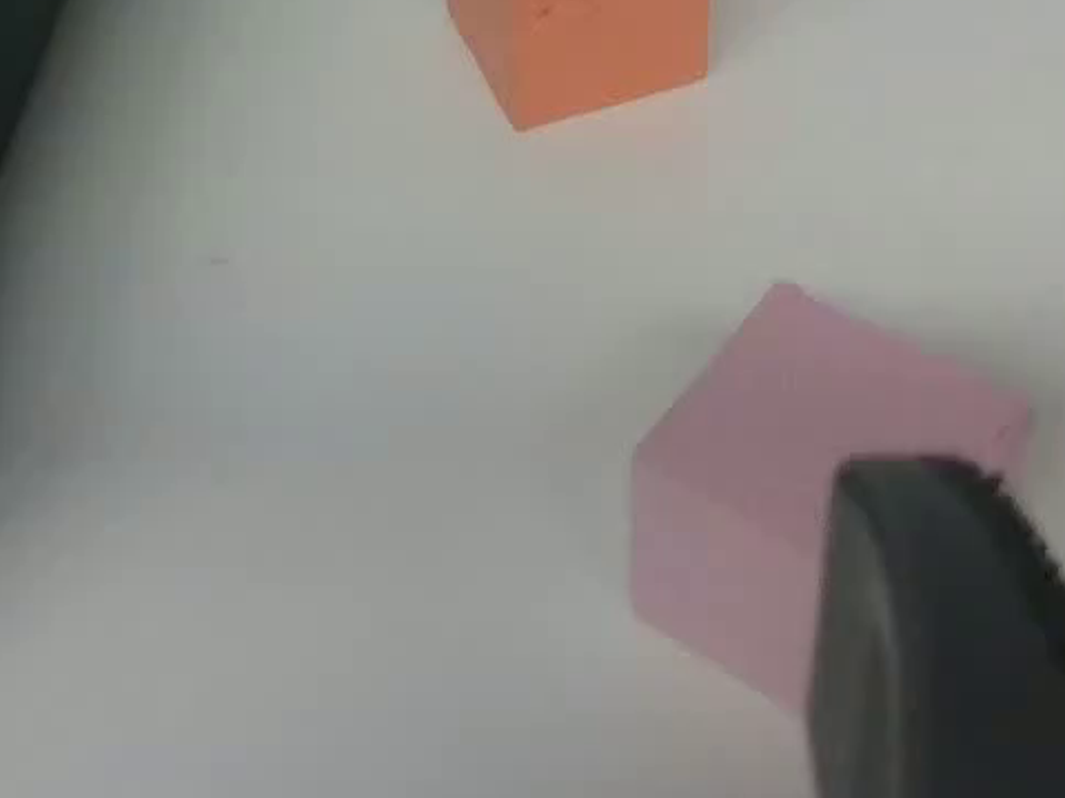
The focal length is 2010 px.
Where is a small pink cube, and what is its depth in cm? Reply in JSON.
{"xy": [786, 464], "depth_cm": 24.5}
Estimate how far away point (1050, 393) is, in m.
0.29
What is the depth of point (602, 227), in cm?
32.3
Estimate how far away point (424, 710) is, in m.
0.27
